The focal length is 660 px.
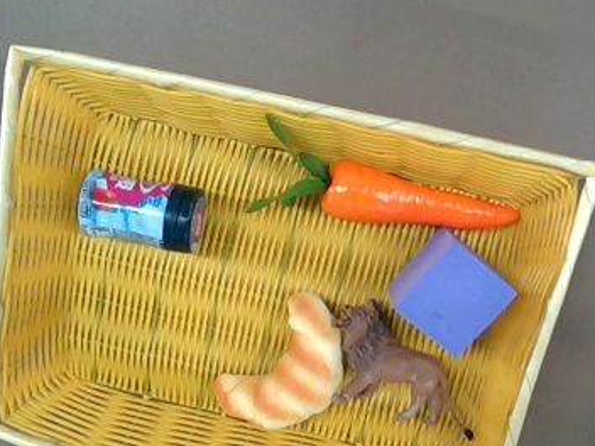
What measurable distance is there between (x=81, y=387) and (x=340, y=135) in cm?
29.2

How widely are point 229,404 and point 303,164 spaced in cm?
19.1

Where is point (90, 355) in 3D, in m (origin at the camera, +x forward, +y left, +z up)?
(0.535, 0.165, -0.107)

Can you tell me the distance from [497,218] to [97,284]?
311 millimetres

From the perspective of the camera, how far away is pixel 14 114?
18.05 inches

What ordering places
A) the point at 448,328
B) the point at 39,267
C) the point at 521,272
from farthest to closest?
the point at 39,267 → the point at 521,272 → the point at 448,328

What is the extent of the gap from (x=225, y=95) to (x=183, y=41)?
9.2 centimetres

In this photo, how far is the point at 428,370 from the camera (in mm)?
474

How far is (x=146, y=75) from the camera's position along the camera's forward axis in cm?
43.6

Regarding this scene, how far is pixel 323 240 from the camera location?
499mm

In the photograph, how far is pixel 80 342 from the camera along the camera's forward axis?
21.07 inches

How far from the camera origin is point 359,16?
47.8 cm

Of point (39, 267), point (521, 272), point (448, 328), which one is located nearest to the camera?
point (448, 328)

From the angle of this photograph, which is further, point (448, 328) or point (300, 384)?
point (300, 384)

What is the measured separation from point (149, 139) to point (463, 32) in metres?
0.241

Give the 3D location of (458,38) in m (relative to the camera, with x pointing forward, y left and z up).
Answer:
(0.471, -0.115, 0.131)

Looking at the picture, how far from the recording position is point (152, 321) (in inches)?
20.70

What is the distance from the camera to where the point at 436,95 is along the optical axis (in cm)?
47.8

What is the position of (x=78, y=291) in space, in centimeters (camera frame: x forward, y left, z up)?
(53.0, 17.0, -5.5)

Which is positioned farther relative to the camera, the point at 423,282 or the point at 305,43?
the point at 305,43

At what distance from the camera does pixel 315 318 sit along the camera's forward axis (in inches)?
18.96

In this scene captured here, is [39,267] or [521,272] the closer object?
[521,272]

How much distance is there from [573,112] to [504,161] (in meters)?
0.096
